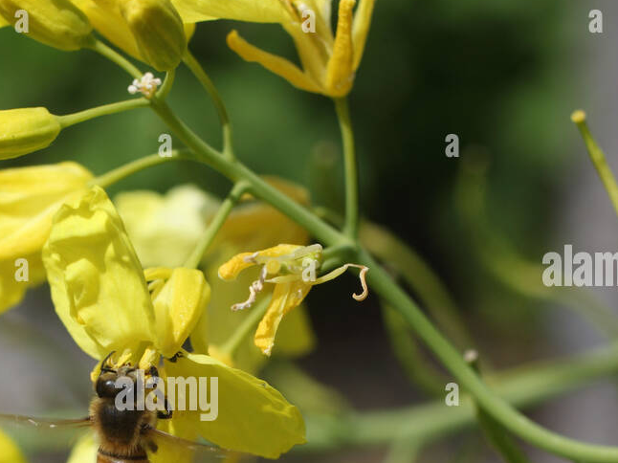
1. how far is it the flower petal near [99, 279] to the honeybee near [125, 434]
2 cm
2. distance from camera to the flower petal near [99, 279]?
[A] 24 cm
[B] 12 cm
B
